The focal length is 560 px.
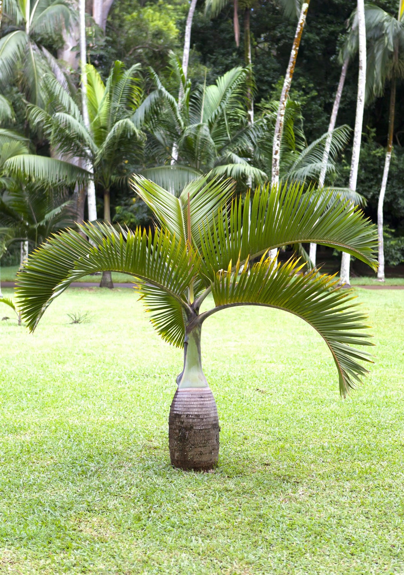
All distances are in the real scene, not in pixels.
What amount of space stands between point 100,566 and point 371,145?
2115cm

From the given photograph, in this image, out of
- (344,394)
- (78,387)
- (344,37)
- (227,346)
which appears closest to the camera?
(344,394)

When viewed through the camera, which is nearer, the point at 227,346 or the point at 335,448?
the point at 335,448

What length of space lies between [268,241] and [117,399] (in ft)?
8.85

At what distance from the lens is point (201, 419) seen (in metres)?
3.64

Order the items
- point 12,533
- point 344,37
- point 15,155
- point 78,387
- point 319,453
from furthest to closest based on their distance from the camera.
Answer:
point 344,37, point 15,155, point 78,387, point 319,453, point 12,533

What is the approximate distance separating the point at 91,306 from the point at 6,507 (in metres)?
9.34

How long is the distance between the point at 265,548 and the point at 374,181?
66.7 ft

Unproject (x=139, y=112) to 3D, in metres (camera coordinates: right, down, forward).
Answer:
(-1.65, -4.64, 14.84)

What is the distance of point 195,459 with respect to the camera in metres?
3.72

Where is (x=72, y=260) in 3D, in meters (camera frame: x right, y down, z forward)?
(-0.81, -0.17, 3.53)

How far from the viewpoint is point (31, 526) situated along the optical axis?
9.93 ft

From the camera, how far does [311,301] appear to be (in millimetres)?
3402

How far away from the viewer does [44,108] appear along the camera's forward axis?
16.9 metres

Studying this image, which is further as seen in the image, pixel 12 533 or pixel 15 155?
pixel 15 155

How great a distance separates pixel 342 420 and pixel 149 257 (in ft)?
8.41

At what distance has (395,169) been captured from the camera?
21.2 meters

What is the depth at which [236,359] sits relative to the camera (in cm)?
734

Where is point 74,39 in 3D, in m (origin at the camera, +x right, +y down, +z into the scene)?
(-4.68, -9.08, 20.50)

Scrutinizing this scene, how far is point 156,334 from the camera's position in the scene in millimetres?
9219

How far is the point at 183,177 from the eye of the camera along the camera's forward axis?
48.1 feet

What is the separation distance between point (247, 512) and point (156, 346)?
199 inches

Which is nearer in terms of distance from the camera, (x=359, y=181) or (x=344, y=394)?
(x=344, y=394)
